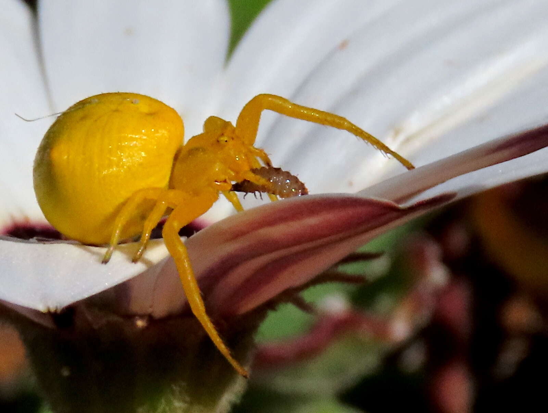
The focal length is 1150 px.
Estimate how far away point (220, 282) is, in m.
0.043
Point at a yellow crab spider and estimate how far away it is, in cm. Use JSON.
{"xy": [154, 175], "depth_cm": 4.5}
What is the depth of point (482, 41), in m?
0.056
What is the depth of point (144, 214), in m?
0.046
